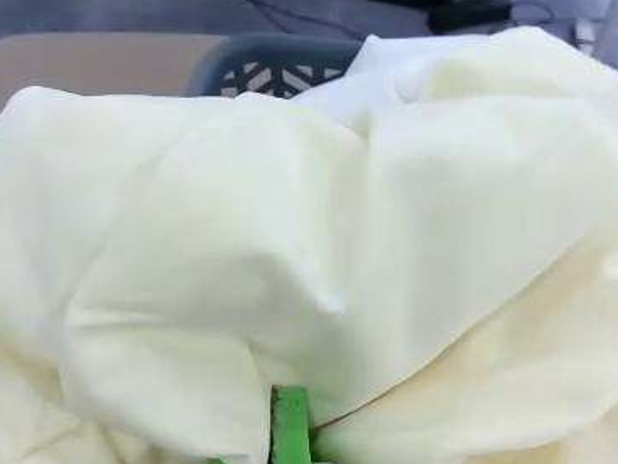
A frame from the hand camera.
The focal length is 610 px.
**Question:** Checking: how far is the pale yellow garment seen at (422,280) from my camera right now? [inches] Digits only.
**Answer:** 4.8

**Question:** Could you estimate how far the spot at (264,36) is from the camera? [inches] Digits only.
**Answer:** 10.0

**Question:** Between the pale yellow garment seen at (422,280) and the spot at (348,242), what's the distance? [inches] Digits only.
**Answer:** 0.7

**Question:** Give me the range from the camera to the spot at (404,19). [inches] Digits only.
**Answer:** 72.1

**Question:** What distance separates the spot at (348,242) from the camera? [inches] Digits only.
**Answer:** 4.9

**Question:** is the spot at (453,151) closer than 6.6 inches to the camera
**Answer:** yes

